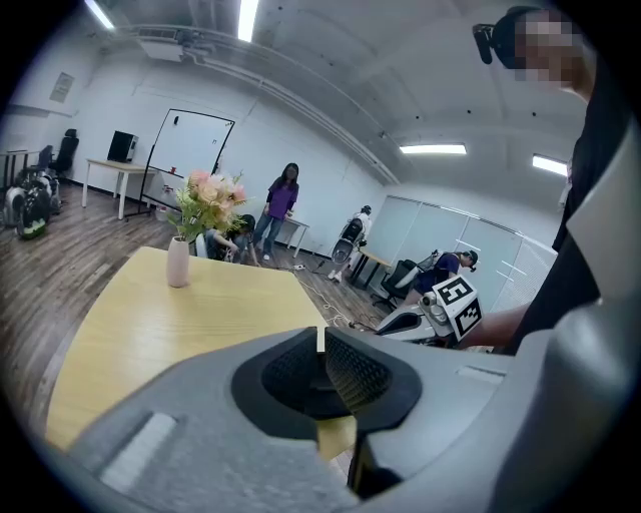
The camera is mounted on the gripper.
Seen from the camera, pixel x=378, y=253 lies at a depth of 3.72 metres.
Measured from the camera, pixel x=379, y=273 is 3.38 metres away.
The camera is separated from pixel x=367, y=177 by 3.85 metres.
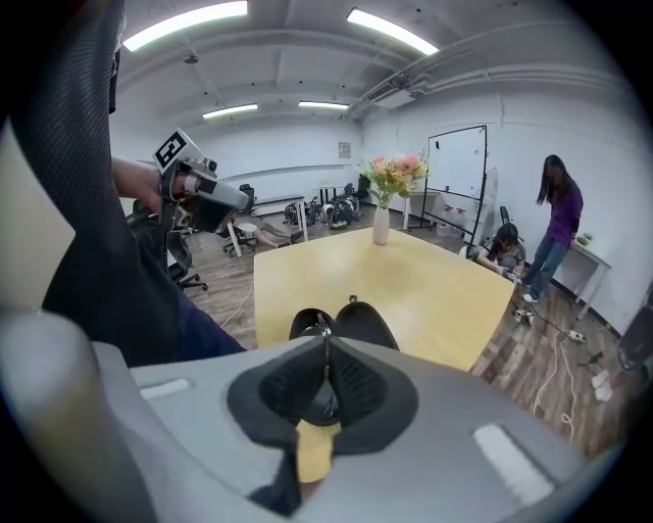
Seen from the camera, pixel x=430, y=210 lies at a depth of 2.92 metres.
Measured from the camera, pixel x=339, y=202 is 3.32 metres away.
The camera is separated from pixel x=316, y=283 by 0.38 metres.
